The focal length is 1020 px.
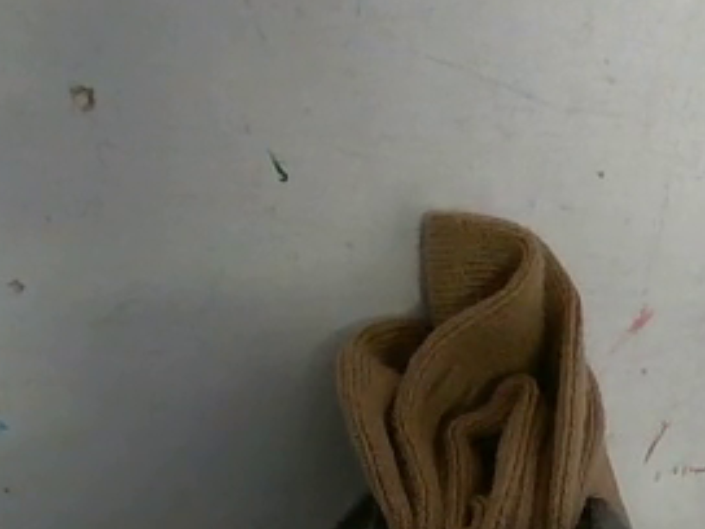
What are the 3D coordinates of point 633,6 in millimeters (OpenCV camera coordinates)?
(46, -42, 165)

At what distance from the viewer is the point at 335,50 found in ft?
0.461

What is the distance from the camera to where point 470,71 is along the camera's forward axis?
0.152 metres

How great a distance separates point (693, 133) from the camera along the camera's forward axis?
0.178 meters

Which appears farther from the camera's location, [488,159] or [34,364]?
[488,159]

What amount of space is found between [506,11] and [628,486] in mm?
94

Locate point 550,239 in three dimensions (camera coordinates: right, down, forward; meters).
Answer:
(0.033, -0.004, 0.167)

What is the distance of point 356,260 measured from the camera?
0.149 meters

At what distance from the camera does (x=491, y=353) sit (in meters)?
0.147

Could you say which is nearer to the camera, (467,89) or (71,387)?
(71,387)

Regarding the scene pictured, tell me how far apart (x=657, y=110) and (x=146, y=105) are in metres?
0.088

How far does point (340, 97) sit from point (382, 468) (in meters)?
0.050

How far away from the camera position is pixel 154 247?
0.134 meters

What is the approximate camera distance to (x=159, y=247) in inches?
5.27

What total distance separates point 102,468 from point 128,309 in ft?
0.069

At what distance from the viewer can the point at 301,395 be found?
0.149 m

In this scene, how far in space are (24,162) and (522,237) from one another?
0.221 feet

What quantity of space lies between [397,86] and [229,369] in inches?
1.79

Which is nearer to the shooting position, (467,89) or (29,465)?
(29,465)

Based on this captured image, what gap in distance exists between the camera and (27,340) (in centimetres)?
12.8

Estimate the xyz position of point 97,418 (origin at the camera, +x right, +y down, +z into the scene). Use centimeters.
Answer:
(-3.2, 2.0, 13.4)
